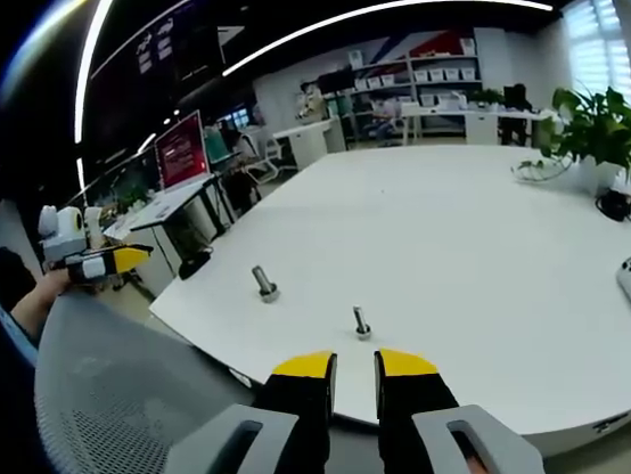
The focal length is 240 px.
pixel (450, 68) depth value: 3.622 m
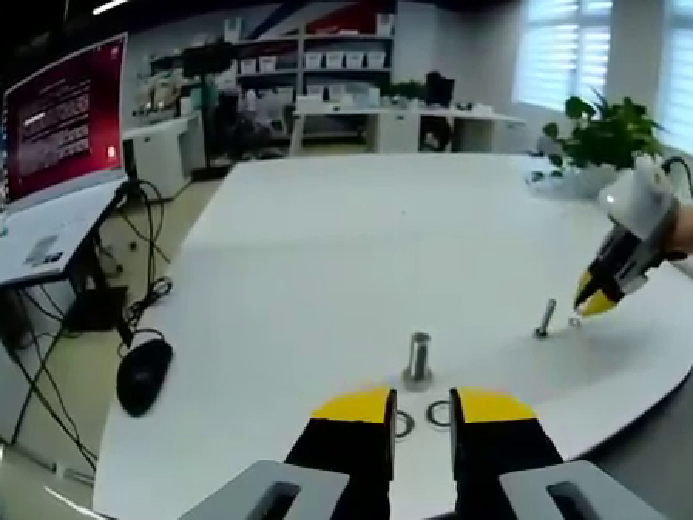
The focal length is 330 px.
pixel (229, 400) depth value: 0.328 m
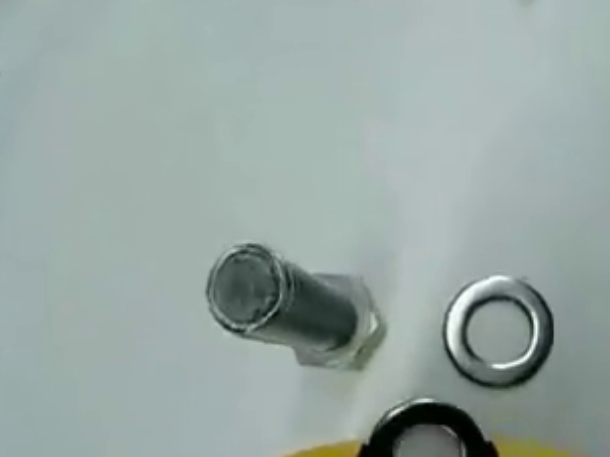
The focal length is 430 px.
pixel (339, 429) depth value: 0.136 m
